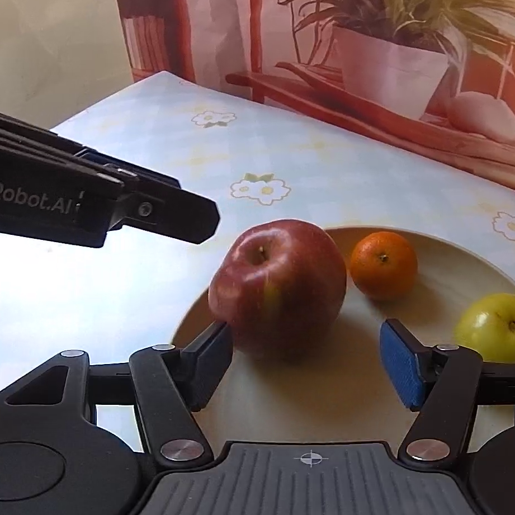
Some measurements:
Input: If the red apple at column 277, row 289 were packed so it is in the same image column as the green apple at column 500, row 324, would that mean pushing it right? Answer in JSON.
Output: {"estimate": "yes"}
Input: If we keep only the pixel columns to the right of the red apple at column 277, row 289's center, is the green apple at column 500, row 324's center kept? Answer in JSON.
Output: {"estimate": "yes"}
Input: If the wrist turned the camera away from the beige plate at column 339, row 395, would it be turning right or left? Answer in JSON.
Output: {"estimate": "left"}
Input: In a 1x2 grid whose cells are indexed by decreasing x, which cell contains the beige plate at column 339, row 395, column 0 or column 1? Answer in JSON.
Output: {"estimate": "column 0"}
